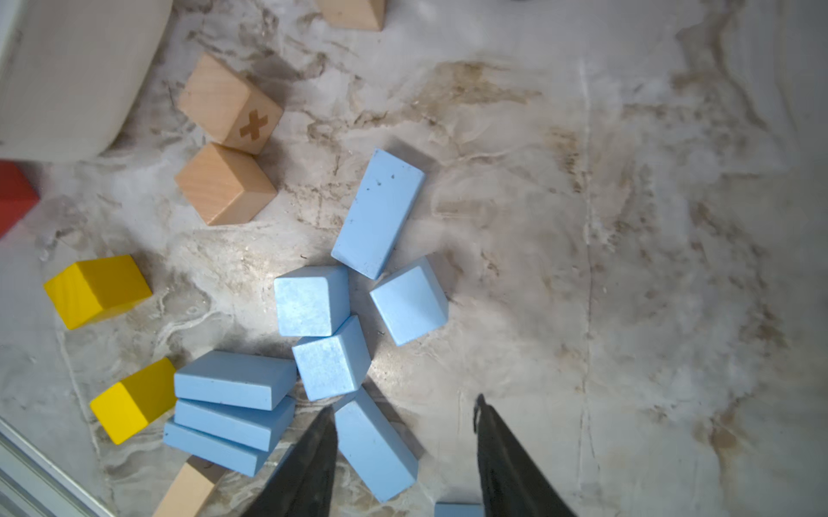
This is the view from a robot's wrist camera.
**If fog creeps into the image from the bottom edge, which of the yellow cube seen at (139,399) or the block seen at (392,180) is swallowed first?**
The yellow cube

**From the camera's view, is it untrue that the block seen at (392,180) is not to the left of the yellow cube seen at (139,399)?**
No

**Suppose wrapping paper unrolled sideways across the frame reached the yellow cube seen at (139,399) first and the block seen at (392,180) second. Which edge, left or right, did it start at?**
Left

